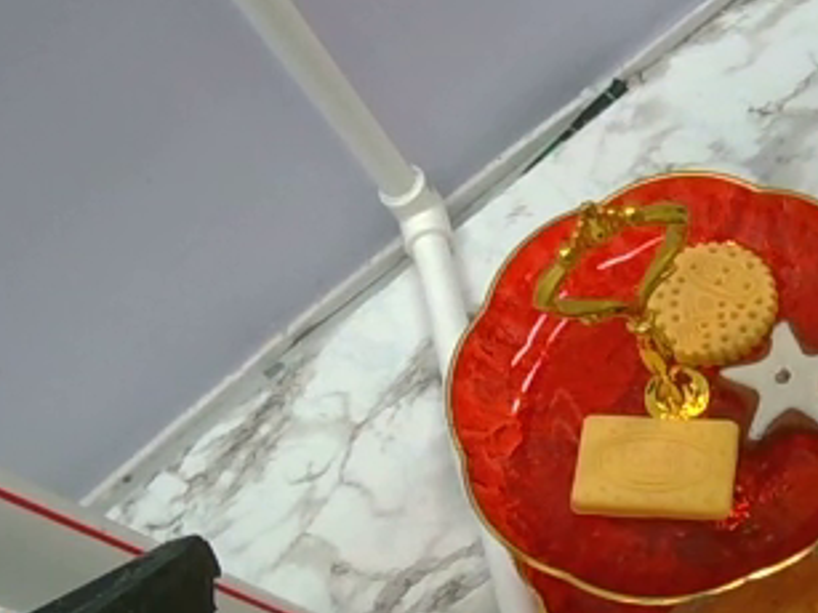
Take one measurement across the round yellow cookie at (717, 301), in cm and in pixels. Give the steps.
Physical span ≈ 4.8 cm
Endpoints: (678, 361), (750, 252)
Span in the image = √((750 − 678)² + (361 − 252)²) = 131 px
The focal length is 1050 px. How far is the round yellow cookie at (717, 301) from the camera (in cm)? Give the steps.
Distance from the camera = focal length × physical span ÷ span in the image = 1050 × 4.8 ÷ 131 = 38.5 cm
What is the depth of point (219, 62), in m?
0.577
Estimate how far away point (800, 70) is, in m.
0.691
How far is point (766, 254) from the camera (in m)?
0.380
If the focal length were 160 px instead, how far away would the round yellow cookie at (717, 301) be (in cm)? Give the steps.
Distance from the camera = focal length × physical span ÷ span in the image = 160 × 4.8 ÷ 131 = 5.9 cm
